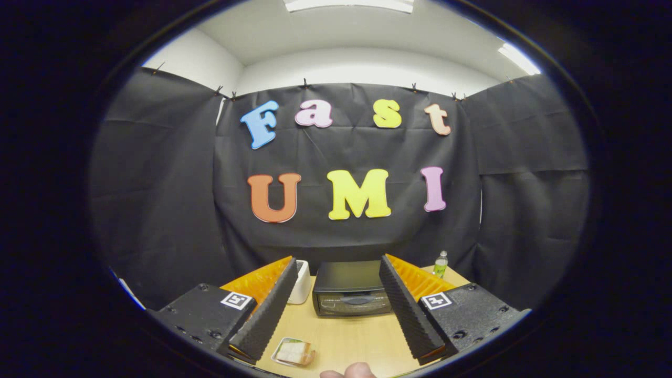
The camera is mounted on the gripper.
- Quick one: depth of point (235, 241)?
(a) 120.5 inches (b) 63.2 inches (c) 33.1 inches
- c
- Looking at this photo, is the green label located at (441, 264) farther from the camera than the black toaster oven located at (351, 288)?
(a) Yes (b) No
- a
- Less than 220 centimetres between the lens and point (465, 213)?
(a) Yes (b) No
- a
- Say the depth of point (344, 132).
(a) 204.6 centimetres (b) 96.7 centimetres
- b
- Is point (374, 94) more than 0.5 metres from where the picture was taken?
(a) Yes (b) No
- a
